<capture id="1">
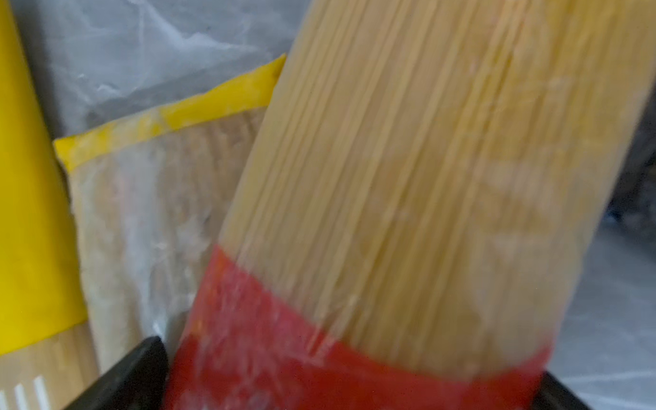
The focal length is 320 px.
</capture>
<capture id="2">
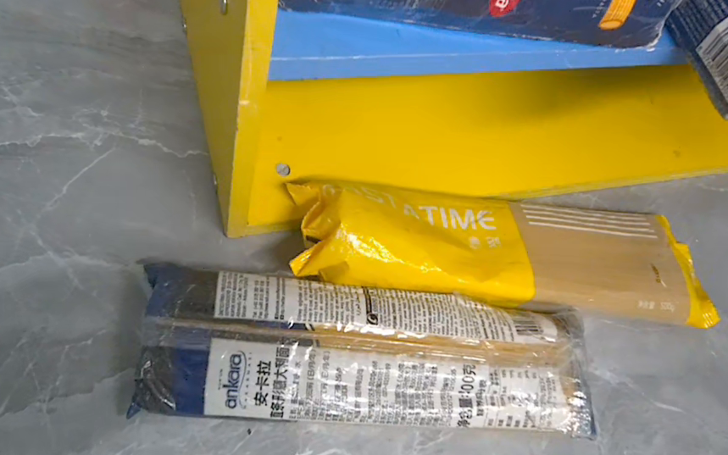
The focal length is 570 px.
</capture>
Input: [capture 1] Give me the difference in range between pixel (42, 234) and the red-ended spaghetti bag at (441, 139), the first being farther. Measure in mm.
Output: 50
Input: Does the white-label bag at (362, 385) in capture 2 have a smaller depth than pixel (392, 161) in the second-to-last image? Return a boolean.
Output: false
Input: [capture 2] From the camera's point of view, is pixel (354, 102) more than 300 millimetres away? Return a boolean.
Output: true
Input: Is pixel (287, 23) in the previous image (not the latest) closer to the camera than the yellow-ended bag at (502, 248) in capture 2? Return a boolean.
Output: true
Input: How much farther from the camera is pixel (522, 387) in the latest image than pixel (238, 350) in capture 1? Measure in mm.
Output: 256
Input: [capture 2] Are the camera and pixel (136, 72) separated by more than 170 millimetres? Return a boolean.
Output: true
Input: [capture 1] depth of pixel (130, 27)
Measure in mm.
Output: 121
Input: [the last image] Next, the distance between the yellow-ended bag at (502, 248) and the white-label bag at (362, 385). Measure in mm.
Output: 128
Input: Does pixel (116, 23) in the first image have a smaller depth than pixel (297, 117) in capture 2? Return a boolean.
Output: true
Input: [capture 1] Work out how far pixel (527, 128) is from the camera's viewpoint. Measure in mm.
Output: 65
